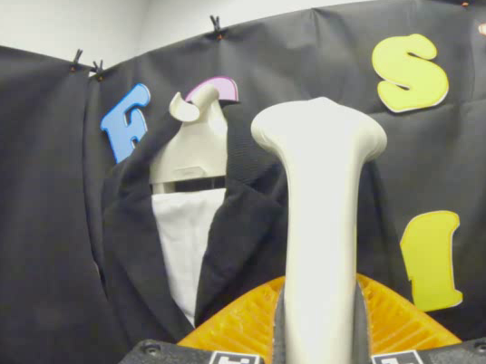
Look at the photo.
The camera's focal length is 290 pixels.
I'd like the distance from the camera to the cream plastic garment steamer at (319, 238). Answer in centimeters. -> roughly 11.9 centimeters
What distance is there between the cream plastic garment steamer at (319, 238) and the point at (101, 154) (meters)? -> roughly 1.149 meters
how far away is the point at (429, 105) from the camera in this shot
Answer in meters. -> roughly 0.614 meters
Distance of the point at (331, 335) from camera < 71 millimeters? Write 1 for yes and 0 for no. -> 0
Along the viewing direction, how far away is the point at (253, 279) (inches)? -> roughly 11.5 inches
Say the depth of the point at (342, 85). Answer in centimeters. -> roughly 75.5 centimeters
